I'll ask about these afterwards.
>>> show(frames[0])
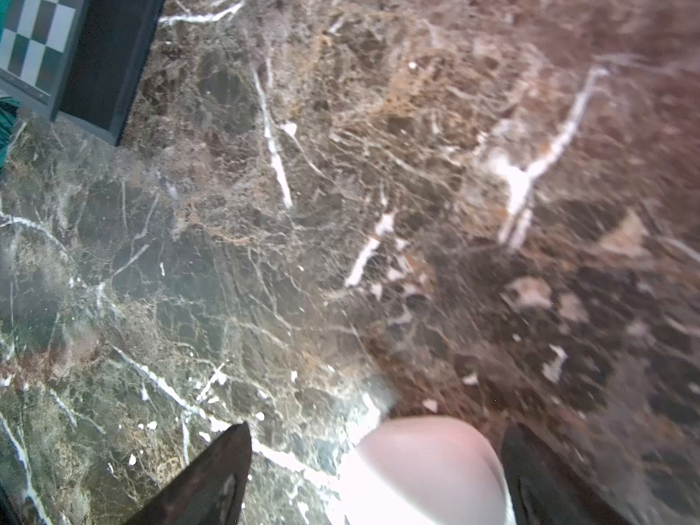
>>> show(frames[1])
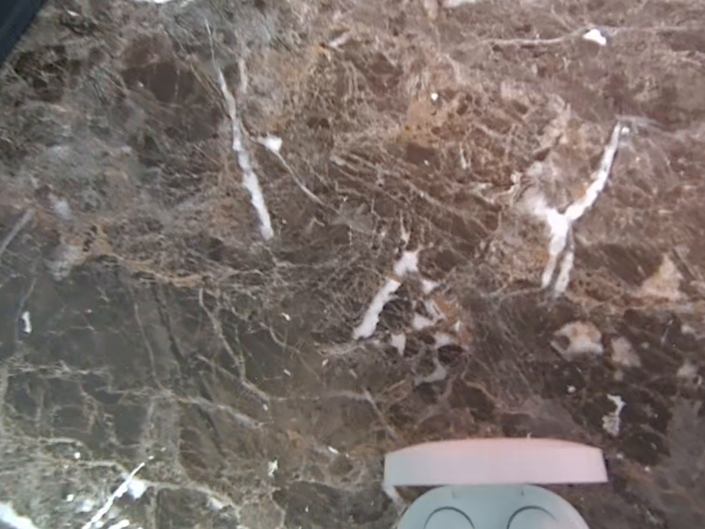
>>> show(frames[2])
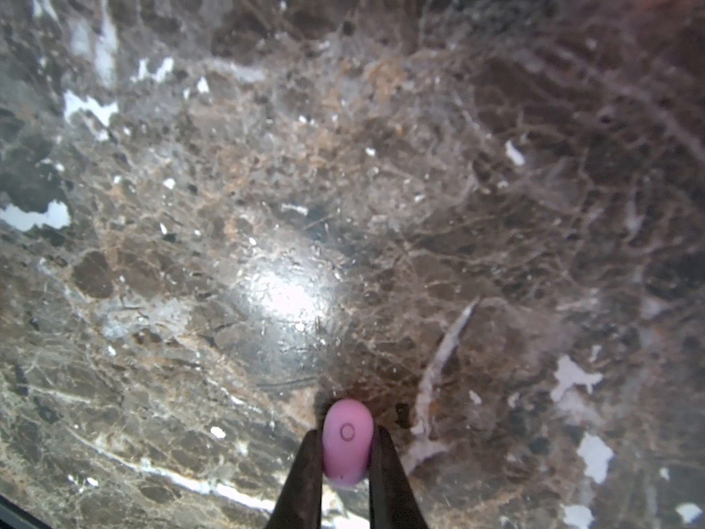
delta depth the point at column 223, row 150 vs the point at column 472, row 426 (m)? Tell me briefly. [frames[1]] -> Estimated 0.05 m.
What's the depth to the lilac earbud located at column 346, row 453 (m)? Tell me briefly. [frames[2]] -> I'd say 0.09 m.
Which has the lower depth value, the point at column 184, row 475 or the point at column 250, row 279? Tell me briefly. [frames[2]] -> the point at column 250, row 279
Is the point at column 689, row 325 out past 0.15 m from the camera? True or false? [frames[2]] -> False.
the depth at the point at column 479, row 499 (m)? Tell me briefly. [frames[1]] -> That's 0.15 m.
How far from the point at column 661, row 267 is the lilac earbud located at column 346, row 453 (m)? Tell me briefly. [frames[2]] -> Approximately 0.09 m.
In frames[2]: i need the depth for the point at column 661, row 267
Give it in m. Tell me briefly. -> Looks like 0.07 m.
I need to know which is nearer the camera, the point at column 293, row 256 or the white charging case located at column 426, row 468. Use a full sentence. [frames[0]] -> That would be the white charging case located at column 426, row 468.
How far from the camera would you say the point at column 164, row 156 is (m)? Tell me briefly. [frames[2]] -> Maybe 0.09 m.
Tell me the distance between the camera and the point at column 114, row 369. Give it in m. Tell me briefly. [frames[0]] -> Depth: 0.23 m.
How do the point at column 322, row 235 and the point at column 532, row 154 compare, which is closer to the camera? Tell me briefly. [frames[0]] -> The point at column 532, row 154, I think.
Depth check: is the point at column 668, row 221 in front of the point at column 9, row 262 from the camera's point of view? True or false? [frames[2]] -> True.
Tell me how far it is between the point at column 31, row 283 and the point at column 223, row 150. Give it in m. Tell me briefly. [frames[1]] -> About 0.10 m, straight-line.
